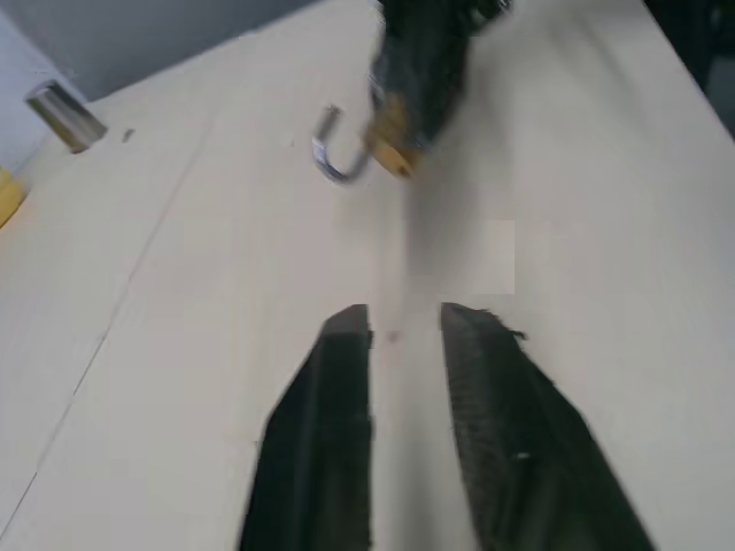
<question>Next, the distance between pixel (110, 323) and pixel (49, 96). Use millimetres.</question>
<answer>337 millimeters.</answer>
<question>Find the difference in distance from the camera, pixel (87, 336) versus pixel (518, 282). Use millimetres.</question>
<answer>111 millimeters.</answer>
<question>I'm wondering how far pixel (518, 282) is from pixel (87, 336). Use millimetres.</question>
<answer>289 millimeters.</answer>
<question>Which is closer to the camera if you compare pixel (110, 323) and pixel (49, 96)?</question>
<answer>Pixel (110, 323).</answer>
